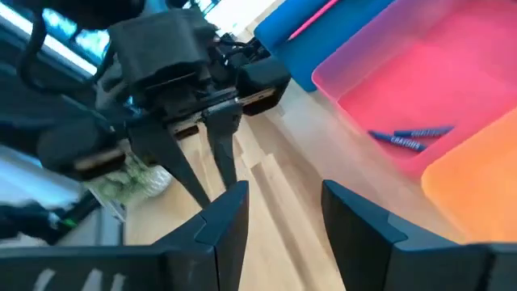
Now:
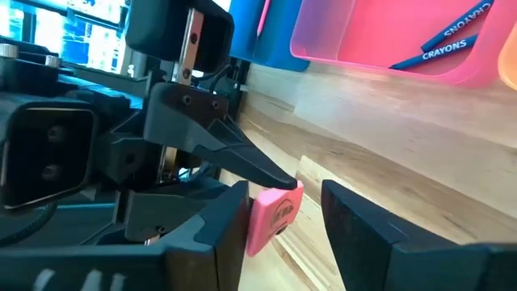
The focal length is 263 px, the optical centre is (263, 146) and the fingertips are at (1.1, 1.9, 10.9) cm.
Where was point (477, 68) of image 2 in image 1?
[414, 167]
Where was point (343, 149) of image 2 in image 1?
[304, 167]
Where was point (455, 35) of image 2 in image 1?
[415, 138]
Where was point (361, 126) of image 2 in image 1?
[325, 157]
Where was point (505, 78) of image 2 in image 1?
[422, 183]
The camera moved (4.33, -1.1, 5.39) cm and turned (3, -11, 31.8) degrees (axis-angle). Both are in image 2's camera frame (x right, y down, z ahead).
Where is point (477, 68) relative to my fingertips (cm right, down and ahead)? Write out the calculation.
Same point in image 1: (414, 167)
Lens distortion: small
With the camera's turn undone = (414, 167) rotated by (-3, 11, -31.8) degrees = (477, 75)
Parallax in y = 75 - 68 = 7 px, too small to triangulate
Depth by eye ≈ 16.2 cm
Right of the camera ≈ 13.4 cm
Down from the camera ≈ -4.9 cm
Offset = (right, down, depth) - fingertips = (13.4, -4.9, 16.2) - (1.1, 1.9, 10.9) = (12.3, -6.8, 5.3) cm
Between the fingers? no
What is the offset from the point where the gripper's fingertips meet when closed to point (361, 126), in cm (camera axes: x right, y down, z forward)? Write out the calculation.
Same point in image 1: (325, 157)
Lens distortion: small
With the camera's turn undone = (325, 157) rotated by (-3, 11, -31.8) degrees = (379, 120)
Parallax in x = 379 - 361 = 18 px
Pixels from centre = 379 - 263 = 116 px
Depth = (focal length * move right - pixels from centre * move ahead) / parallax = (263 * 4.33 - 116 * 5.39) / 18 = (1138.79 - 625.24) / 18 = 513.55 / 18 = 28.5 cm
Right of the camera = (x - centre x) * depth / focal length = (361 - 263) * 28.5 / 263 = 10.6 cm
Down from the camera = (y - centre y) * depth / focal length = (126 - 146) * 28.5 / 263 = -2.2 cm
Offset = (right, down, depth) - fingertips = (10.6, -2.2, 28.5) - (1.1, 1.9, 10.9) = (9.5, -4.1, 17.6) cm
Between the fingers? no
